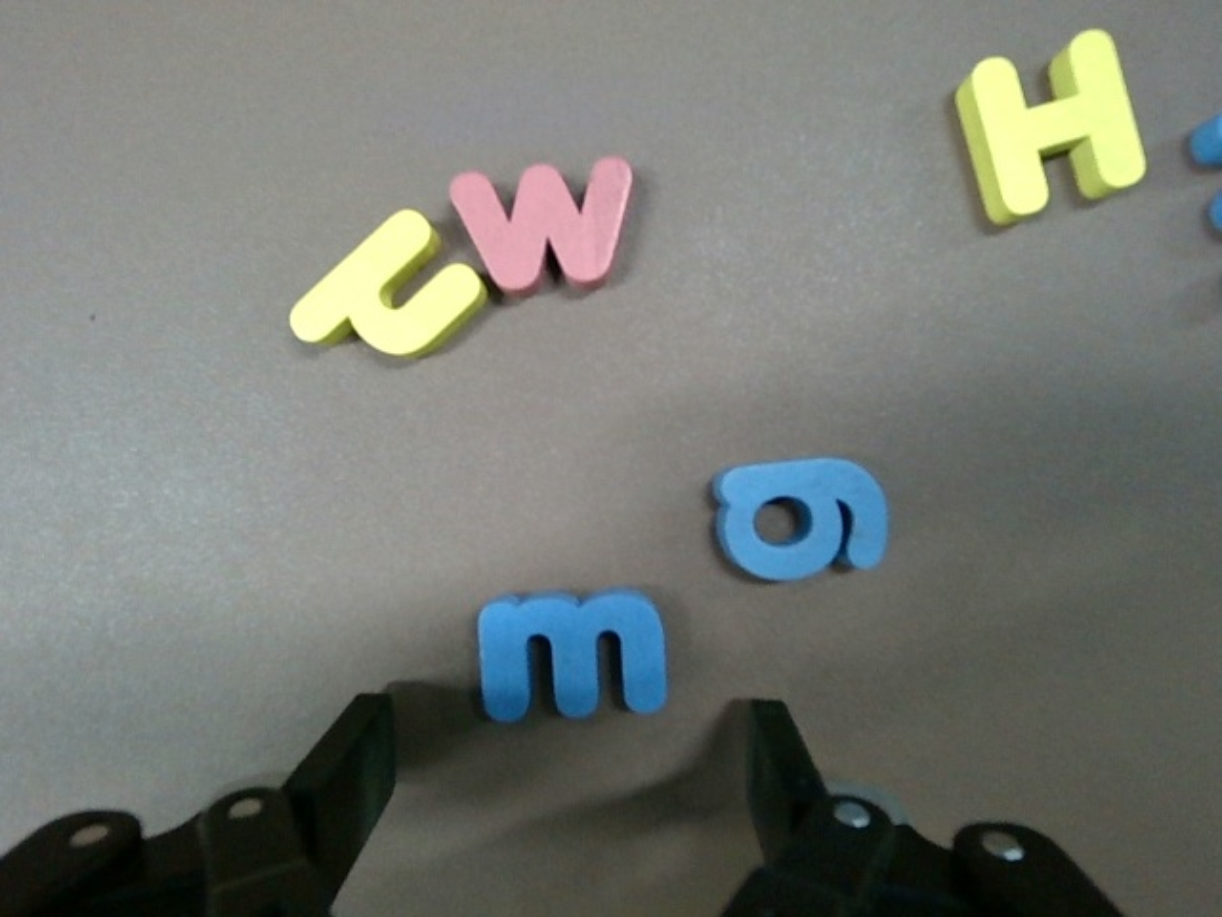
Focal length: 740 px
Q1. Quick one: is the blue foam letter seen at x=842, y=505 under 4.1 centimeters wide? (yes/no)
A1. yes

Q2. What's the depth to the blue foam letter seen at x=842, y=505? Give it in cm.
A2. 14.9 centimeters from the camera.

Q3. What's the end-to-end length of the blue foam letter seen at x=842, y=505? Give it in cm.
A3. 3.4 centimeters.

